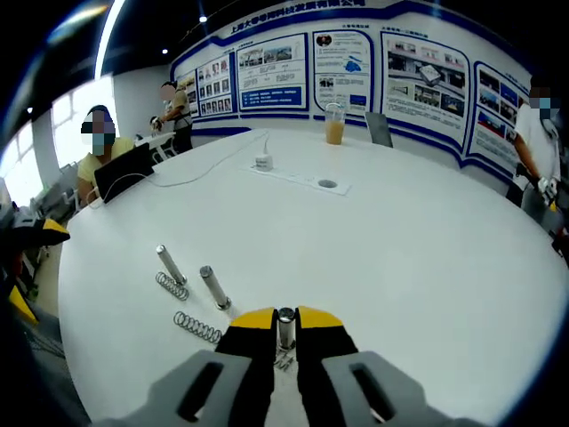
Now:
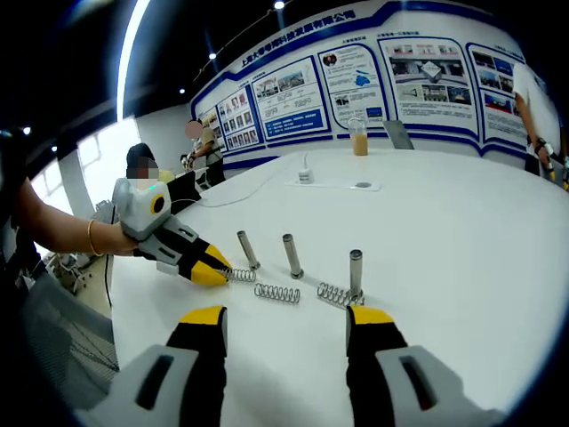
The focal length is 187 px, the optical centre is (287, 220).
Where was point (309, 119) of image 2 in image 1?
[288, 95]
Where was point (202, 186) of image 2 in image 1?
[166, 152]
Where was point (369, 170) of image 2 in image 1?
[338, 165]
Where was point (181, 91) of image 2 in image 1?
[164, 51]
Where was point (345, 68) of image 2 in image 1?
[338, 51]
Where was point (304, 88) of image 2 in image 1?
[290, 63]
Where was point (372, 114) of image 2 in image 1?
[355, 101]
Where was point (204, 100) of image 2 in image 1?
[186, 63]
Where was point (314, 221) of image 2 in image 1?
[258, 228]
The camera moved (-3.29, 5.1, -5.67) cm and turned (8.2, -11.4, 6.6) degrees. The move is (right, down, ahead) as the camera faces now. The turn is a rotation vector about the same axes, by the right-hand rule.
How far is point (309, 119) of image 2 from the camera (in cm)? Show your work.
In image 1: (288, 95)
Lens distortion: too large to triangulate
Depth ≈ 222.1 cm
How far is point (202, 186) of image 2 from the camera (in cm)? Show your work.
In image 1: (166, 152)
Lens distortion: too large to triangulate
Depth ≈ 224.0 cm
